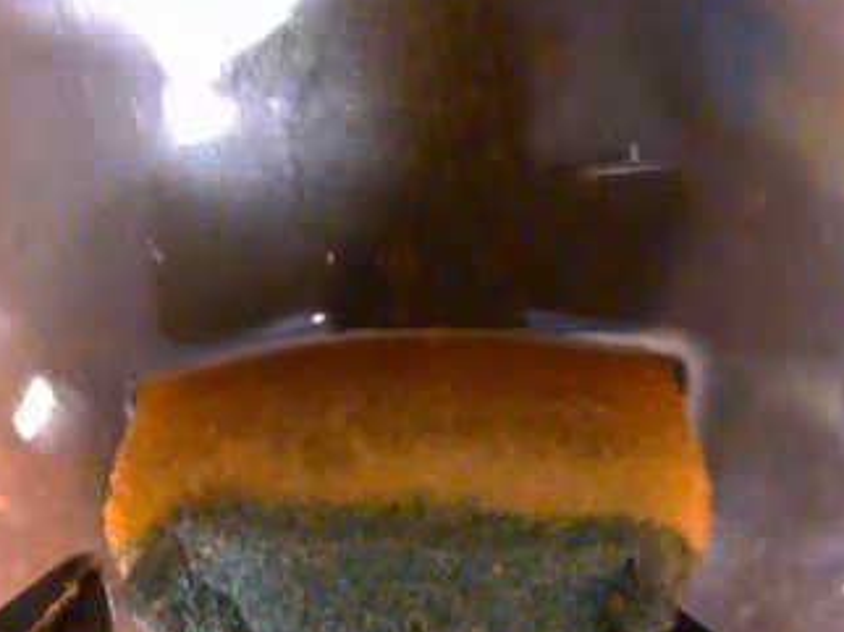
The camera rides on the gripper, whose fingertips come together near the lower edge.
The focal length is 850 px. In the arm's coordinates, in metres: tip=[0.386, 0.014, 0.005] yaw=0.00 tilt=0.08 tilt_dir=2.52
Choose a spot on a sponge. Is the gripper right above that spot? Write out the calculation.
Sponge: pixel (407, 504)
Spot straight below the gripper: (336, 605)
Gap right in the picture ~ 0.007 m
Gap up in the picture ~ 0.027 m
Picture right, in the arm's axes = (cos(yaw), sin(yaw)) = (cos(0.00), sin(0.00)) = (1.000, 0.000)
Picture up, in the arm's axes = (-sin(yaw), cos(yaw)) = (0.000, 1.000)
Move = gap right * picture right + gap up * picture up = 0.007 * (1.000, 0.000) + 0.027 * (0.000, 1.000) = (0.007, 0.027) m
Goal = tip + move = (0.386, 0.014) + (0.007, 0.027) = (0.393, 0.041) m
Distance to move = sqrt(0.007**2 + 0.027**2) = 0.028 m
Lined up (within 0.02 m)? 0.028 >= 0.02, so no
